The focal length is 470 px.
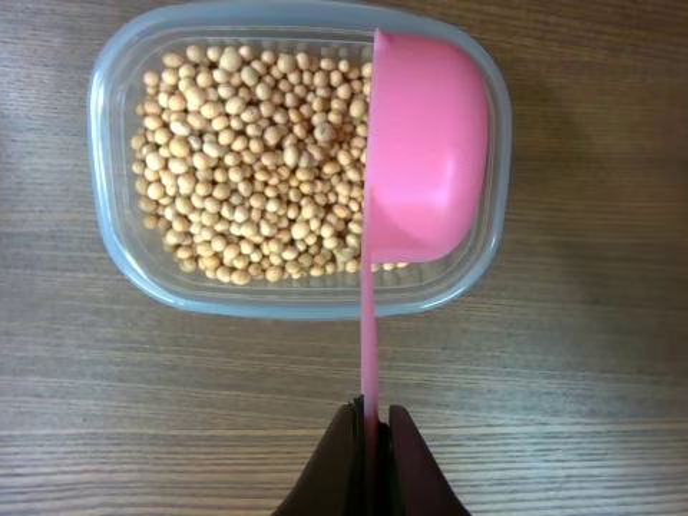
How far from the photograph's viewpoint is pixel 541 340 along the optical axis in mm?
280

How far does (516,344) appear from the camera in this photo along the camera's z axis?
0.280 meters

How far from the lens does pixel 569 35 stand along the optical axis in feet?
0.788

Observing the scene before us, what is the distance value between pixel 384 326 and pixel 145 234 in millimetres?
142

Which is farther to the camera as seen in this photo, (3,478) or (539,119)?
(3,478)

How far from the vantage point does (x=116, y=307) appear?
26.6cm

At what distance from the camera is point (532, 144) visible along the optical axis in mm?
252

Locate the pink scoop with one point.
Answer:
[420,151]

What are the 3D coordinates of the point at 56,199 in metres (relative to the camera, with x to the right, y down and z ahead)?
(-0.150, -0.030, 0.252)

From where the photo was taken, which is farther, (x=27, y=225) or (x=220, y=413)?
(x=220, y=413)

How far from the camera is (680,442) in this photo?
0.301 metres

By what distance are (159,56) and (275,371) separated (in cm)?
17.8

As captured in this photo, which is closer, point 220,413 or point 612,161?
point 612,161

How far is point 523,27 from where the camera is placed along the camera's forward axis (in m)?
0.239

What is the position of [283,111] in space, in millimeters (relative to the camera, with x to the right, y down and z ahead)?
(-25, -61, 194)

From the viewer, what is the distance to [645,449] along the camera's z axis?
0.989 ft

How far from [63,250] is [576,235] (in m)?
0.288

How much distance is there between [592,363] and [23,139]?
0.348m
